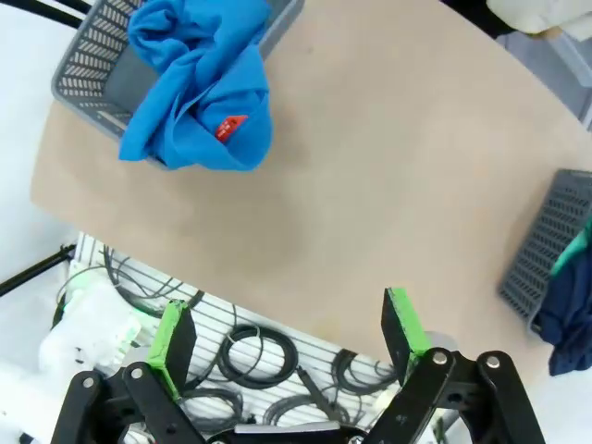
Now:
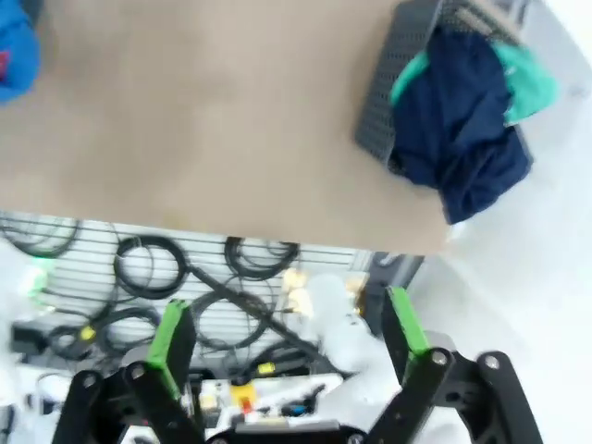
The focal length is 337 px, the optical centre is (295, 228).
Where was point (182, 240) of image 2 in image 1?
[300, 341]
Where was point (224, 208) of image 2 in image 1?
[370, 330]
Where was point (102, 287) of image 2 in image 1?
[199, 361]
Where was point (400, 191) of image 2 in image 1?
[513, 340]
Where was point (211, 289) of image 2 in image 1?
[306, 393]
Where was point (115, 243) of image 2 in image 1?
[230, 325]
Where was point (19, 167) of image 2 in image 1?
[174, 226]
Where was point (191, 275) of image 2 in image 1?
[294, 375]
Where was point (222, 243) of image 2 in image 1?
[334, 353]
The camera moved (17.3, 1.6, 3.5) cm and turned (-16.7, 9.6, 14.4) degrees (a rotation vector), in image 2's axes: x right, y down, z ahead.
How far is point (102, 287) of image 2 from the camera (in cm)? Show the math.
Match in image 1: (199, 361)
Lens distortion: too large to triangulate
Estimated depth ≈ 72.0 cm
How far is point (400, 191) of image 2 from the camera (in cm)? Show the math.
Match in image 1: (513, 340)
Lens distortion: too large to triangulate
Estimated depth ≈ 65.1 cm
